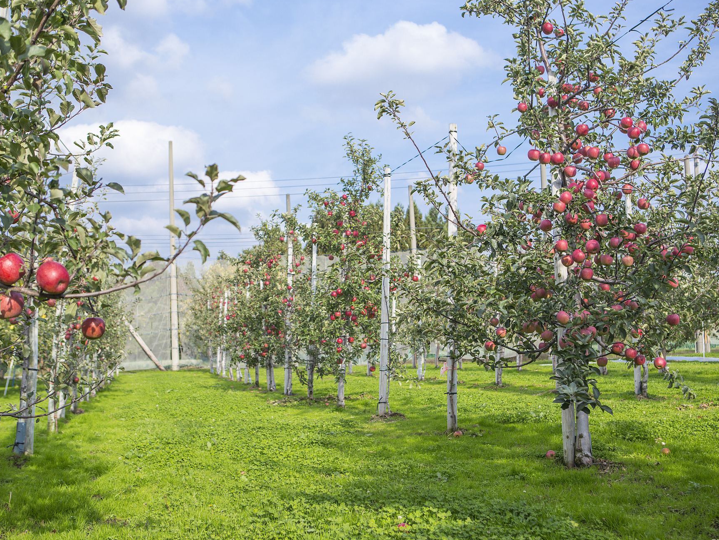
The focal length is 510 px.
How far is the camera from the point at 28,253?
5.84m

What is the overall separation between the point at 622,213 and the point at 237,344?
1823 centimetres

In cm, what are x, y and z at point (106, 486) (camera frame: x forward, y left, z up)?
(738, 368, -314)

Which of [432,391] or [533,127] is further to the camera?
[432,391]

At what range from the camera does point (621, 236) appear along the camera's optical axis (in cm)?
625

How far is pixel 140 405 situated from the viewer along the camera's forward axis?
1641 centimetres

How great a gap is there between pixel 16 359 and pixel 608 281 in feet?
39.3

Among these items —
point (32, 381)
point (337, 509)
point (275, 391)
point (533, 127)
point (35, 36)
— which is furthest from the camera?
point (275, 391)

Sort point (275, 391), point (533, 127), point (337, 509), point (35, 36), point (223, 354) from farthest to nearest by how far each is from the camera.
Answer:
point (223, 354) → point (275, 391) → point (533, 127) → point (337, 509) → point (35, 36)

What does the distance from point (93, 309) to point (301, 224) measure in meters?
14.0

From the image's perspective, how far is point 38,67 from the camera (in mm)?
3894

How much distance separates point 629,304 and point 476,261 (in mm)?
2137

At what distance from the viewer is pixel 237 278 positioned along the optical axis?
24.1 metres

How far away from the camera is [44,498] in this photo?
6.58 meters

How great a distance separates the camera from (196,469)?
8321mm

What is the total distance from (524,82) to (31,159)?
21.0 ft

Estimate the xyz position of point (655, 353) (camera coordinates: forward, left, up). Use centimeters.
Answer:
(656, -374, -106)

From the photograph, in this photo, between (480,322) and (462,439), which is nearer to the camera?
(480,322)

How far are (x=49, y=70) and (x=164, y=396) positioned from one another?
17561mm

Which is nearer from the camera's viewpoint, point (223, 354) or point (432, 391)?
point (432, 391)

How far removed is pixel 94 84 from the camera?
408 cm

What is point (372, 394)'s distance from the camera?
18.1 m

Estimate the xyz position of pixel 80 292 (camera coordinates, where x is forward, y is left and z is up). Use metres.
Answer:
(3.51, 1.93, -0.15)
